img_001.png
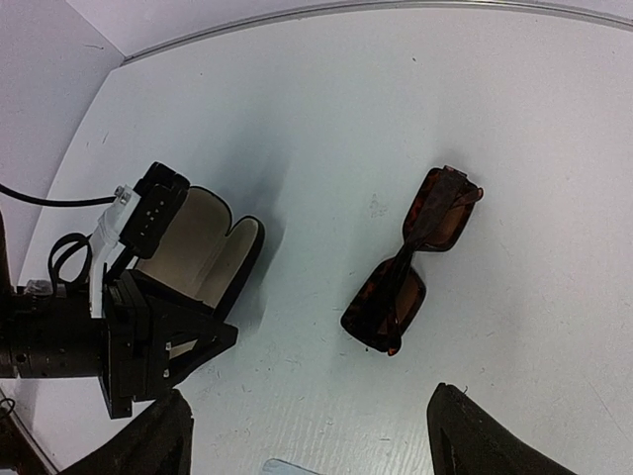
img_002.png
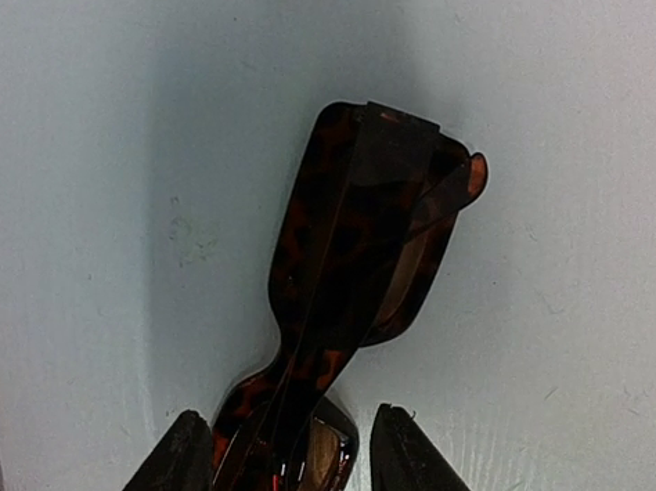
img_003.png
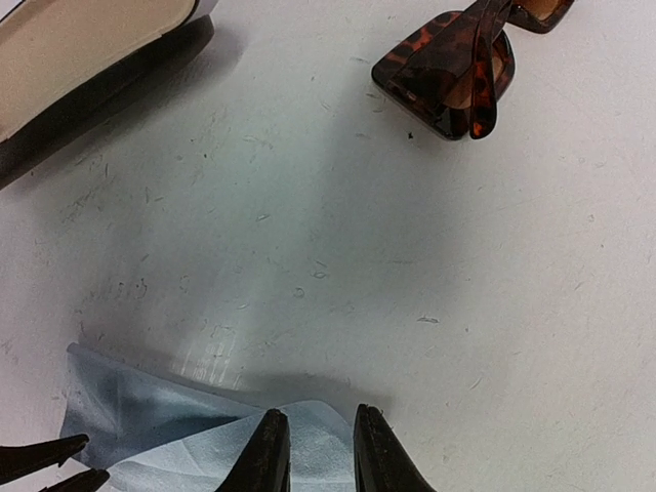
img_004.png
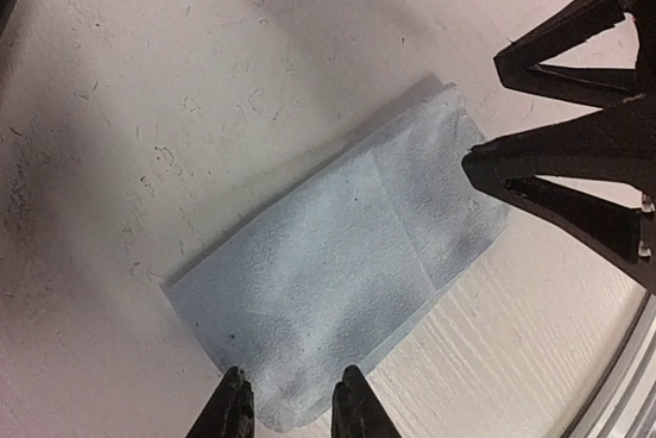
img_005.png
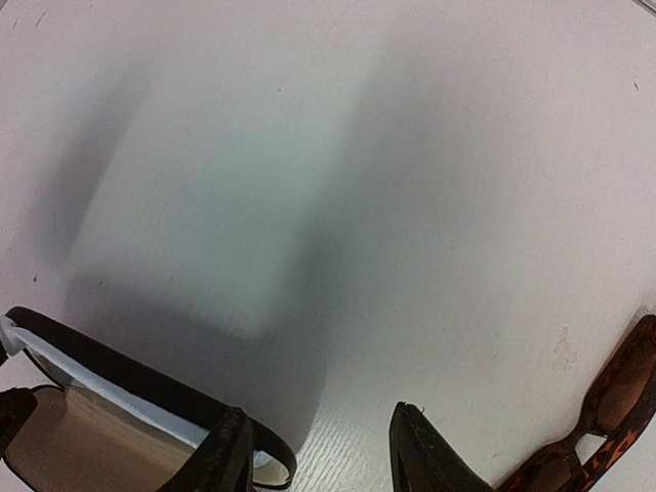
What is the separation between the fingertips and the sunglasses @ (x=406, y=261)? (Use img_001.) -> It measures 0.150 metres.
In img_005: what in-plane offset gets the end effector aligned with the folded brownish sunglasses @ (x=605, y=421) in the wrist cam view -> 0.138 metres to the right and 0.041 metres down to line up with the folded brownish sunglasses @ (x=605, y=421).
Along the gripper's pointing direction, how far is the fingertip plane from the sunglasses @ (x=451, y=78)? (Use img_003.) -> Roughly 0.061 metres ahead of the tips.
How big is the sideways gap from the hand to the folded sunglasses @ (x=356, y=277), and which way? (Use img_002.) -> Close to 0.015 metres to the right.
